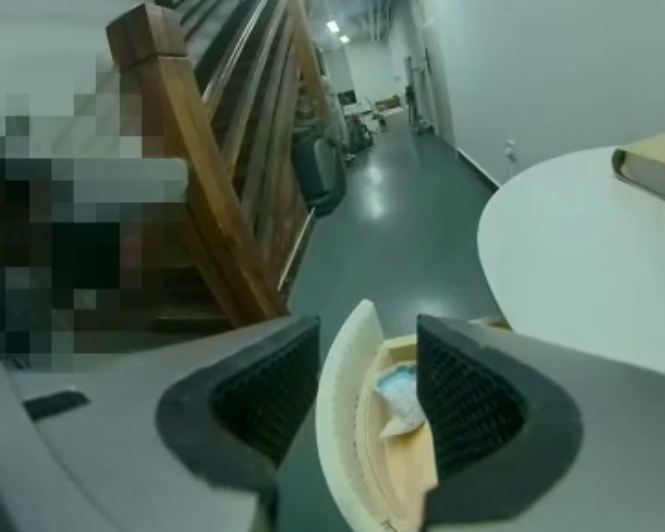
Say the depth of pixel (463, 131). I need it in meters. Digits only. 1.953
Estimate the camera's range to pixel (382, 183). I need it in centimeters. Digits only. 233.5
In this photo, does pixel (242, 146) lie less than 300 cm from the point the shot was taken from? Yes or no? yes
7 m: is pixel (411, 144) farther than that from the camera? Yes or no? no
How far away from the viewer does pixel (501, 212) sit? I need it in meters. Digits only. 0.293
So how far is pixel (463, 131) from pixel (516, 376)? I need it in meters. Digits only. 2.431
